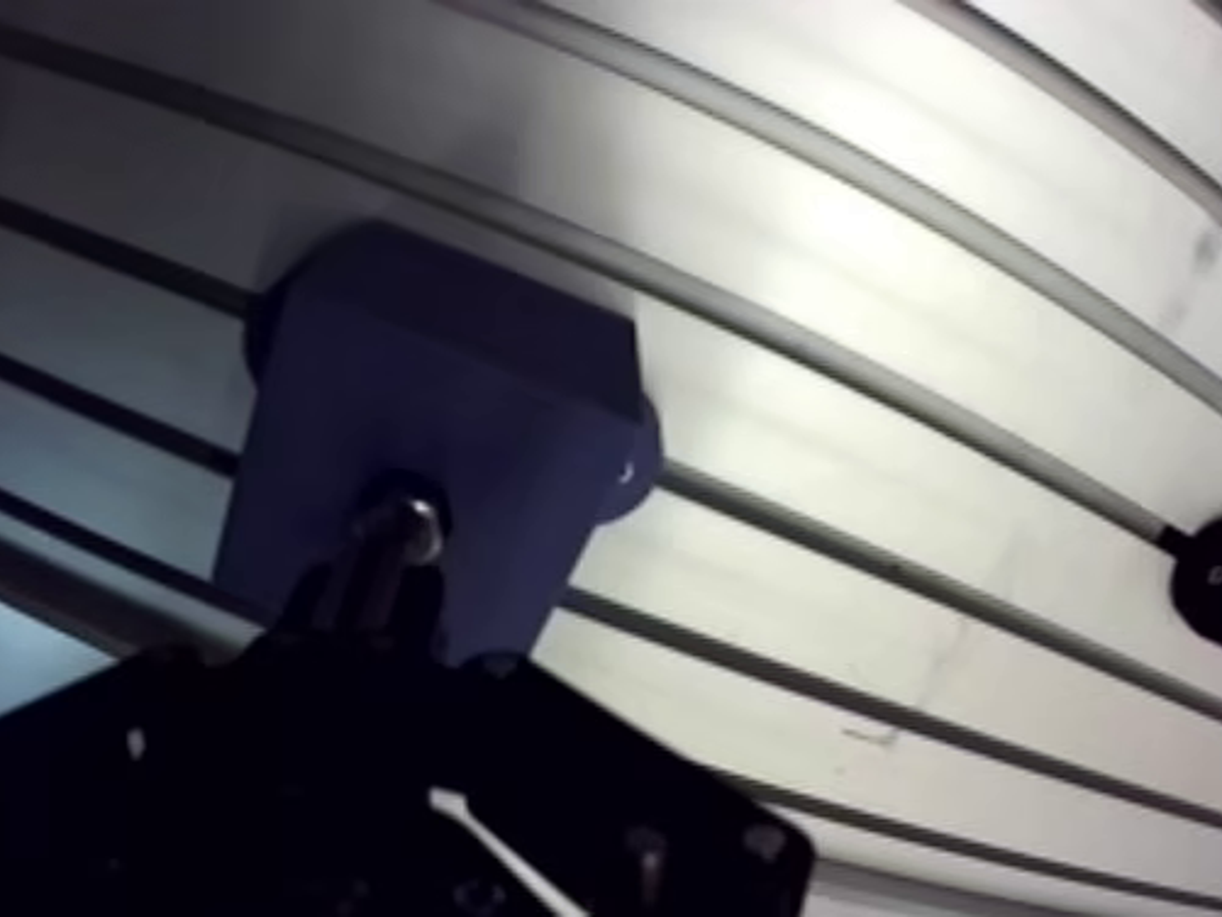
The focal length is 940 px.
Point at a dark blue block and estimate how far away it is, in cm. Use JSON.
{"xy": [450, 374], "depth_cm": 17.9}
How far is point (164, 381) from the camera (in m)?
0.259
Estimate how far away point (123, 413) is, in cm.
26.9
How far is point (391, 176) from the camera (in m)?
0.234
